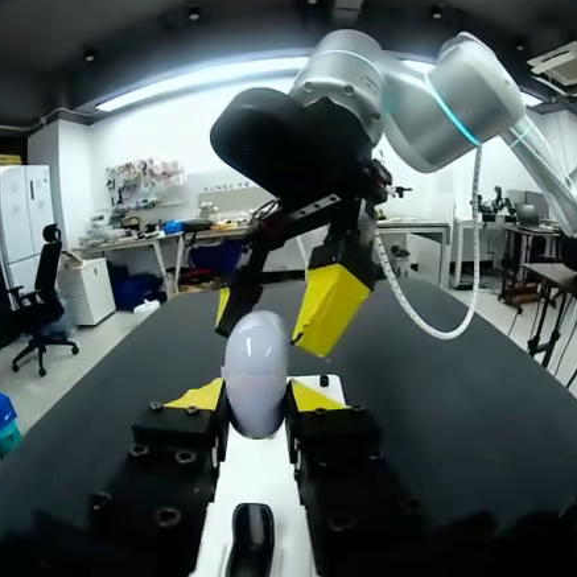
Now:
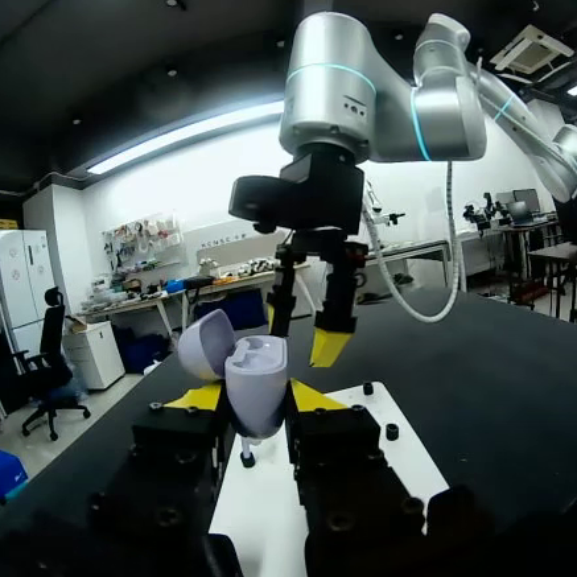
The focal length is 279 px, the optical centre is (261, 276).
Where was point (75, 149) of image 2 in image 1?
[86, 86]
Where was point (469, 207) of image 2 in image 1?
[477, 197]
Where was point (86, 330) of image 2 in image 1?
[81, 267]
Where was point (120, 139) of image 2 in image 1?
[133, 77]
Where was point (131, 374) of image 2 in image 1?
[121, 311]
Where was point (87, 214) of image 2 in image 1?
[93, 149]
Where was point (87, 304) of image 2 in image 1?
[85, 239]
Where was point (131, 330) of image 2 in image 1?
[125, 268]
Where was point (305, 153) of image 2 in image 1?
moved
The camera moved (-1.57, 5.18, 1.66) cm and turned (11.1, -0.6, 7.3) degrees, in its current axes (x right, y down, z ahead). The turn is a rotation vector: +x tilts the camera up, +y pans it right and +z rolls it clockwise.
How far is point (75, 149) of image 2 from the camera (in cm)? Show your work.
In image 1: (86, 86)
Lens distortion: too large to triangulate
Depth by eye ≈ 285.1 cm
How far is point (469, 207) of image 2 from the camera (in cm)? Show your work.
In image 1: (477, 197)
Lens distortion: too large to triangulate
Depth by eye ≈ 232.9 cm
